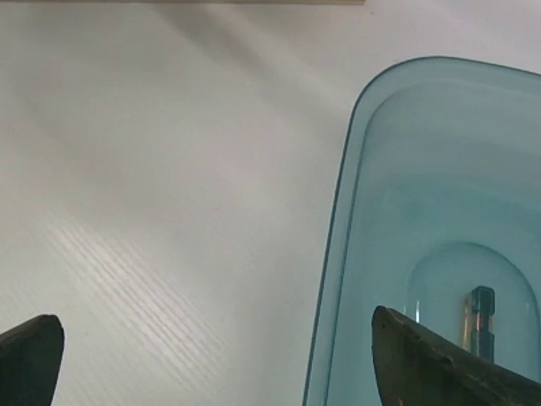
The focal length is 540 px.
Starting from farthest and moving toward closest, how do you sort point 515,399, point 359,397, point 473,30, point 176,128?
1. point 473,30
2. point 176,128
3. point 359,397
4. point 515,399

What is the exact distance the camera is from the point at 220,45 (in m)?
0.48

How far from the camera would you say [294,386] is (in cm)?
34.4

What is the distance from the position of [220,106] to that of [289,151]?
2.78 inches

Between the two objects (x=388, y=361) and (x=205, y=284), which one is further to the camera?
(x=205, y=284)

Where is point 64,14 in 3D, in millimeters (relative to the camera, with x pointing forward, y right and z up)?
(487, -186, 170)

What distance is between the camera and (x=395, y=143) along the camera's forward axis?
39.6cm

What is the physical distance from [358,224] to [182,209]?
13.1cm

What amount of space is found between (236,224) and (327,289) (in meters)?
0.13

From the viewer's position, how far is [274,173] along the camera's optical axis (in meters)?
0.42

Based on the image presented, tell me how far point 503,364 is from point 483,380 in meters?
0.30

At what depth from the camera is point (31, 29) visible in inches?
18.72

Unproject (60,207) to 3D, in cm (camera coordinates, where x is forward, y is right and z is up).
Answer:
(39.2, -15.7, -0.3)

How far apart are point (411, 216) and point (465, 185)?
4.8 cm

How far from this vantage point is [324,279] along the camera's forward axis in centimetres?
28.2

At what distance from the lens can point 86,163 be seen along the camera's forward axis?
41.3cm

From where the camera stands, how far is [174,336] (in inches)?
13.87

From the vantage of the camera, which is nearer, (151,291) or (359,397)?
(359,397)

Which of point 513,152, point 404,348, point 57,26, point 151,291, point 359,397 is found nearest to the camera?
point 404,348

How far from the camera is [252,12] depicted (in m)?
0.51

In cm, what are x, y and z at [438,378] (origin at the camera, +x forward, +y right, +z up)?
(9.9, 3.1, -3.3)

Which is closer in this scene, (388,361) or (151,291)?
(388,361)
